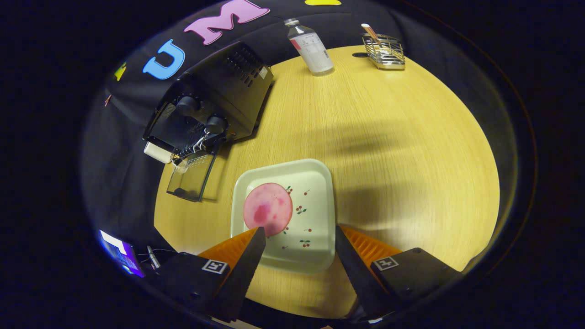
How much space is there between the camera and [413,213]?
0.127 m

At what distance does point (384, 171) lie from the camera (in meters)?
0.162

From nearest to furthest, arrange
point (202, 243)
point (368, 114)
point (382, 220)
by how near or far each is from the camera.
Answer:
point (382, 220) → point (368, 114) → point (202, 243)

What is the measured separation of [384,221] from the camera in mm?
140

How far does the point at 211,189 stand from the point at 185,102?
22.4 centimetres

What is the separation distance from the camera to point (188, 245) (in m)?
0.286

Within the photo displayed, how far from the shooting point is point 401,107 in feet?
0.572

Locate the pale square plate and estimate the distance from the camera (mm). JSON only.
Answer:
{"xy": [315, 183], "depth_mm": 196}

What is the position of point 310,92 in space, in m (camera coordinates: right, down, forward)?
(0.029, -0.188, 0.276)

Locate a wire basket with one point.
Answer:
(385, 52)

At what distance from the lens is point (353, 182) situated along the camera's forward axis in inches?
6.93

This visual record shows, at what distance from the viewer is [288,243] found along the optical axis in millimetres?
178

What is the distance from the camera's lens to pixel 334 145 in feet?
0.681

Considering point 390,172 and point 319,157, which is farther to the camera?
point 319,157

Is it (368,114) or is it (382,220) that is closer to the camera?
(382,220)

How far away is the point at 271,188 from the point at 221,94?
0.632 ft

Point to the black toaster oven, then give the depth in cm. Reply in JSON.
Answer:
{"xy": [228, 91], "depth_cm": 20.3}

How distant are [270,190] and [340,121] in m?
0.162

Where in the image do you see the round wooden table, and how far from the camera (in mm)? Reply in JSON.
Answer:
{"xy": [411, 160], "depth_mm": 148}

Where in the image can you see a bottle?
[311, 45]

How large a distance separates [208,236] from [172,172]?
0.431m

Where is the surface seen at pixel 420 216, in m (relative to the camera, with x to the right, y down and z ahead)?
(0.142, 0.061, 0.120)
